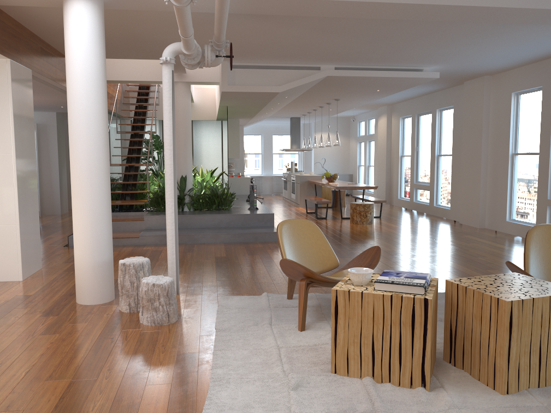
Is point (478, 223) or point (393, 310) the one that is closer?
point (393, 310)

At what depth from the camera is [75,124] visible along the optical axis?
13.4 feet

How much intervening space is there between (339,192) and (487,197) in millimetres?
2852

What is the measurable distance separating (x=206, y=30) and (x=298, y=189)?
302 inches

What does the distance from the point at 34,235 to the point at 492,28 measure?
5641 mm

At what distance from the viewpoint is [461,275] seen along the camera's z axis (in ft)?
17.1

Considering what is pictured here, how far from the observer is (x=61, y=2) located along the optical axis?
13.8ft

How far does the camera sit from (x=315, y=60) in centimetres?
712

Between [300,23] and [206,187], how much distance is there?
4210 millimetres

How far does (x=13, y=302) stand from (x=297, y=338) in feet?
8.67

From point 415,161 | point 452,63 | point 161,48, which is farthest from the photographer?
point 415,161

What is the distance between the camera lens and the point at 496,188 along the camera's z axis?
8.43 metres

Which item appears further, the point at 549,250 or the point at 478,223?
the point at 478,223

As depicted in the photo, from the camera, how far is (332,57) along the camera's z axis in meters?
6.93

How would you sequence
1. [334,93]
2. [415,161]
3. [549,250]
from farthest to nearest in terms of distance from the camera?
1. [415,161]
2. [334,93]
3. [549,250]

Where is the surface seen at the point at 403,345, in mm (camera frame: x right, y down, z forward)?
(700, 756, 2642)

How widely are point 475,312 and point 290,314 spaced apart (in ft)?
5.19

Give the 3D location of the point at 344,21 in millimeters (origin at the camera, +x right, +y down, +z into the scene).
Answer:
(724, -1954, 5099)

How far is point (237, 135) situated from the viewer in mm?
12075

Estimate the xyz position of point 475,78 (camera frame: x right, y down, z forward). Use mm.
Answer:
(3634, -2324, 8813)

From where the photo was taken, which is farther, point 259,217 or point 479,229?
point 479,229

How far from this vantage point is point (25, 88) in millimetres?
5250

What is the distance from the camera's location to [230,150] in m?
12.1
